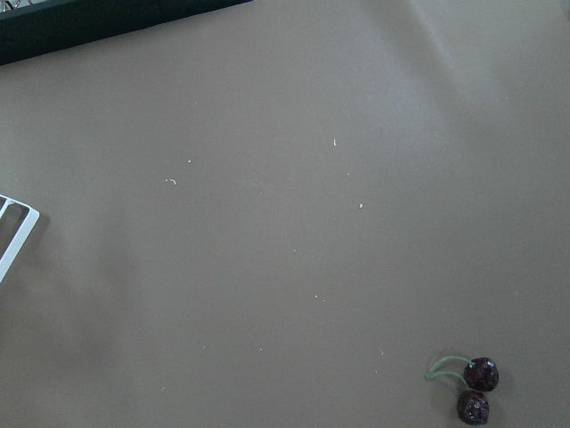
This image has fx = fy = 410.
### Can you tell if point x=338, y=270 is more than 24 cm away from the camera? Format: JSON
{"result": true}

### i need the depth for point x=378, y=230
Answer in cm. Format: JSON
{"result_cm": 38.6}

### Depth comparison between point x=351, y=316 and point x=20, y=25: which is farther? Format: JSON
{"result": "point x=20, y=25"}

